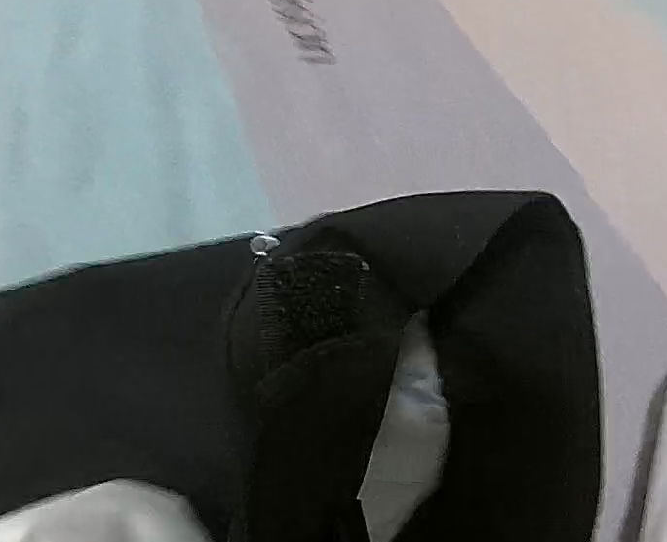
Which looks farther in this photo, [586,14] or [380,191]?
[586,14]

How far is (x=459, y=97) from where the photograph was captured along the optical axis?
31.0cm

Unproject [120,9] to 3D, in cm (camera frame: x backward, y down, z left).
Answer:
(-34.8, -17.5, 13.3)

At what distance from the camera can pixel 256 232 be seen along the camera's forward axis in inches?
9.96

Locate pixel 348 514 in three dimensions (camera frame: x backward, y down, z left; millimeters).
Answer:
(-100, 43, -3)

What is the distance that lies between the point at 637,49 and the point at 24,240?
0.38m

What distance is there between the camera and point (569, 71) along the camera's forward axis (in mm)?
329

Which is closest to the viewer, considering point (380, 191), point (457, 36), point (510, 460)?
point (510, 460)

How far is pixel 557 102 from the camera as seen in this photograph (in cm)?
31.3

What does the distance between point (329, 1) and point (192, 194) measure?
0.18 m

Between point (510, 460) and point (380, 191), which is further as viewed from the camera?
point (380, 191)

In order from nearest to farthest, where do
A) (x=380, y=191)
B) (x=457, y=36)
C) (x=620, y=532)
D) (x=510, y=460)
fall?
(x=510, y=460)
(x=620, y=532)
(x=380, y=191)
(x=457, y=36)

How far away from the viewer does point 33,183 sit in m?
0.27

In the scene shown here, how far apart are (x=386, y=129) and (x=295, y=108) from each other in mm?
47

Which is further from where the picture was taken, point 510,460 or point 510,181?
point 510,181

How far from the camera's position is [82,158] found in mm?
278

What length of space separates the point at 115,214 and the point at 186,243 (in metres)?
0.04

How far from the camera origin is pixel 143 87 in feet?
1.01

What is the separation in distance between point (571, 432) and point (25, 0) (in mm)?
420

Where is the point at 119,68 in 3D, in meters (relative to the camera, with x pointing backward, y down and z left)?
(-0.316, -0.120, 0.119)

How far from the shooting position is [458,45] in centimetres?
33.8

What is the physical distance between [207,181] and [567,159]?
6.99 inches

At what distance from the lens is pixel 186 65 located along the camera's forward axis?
0.32 metres
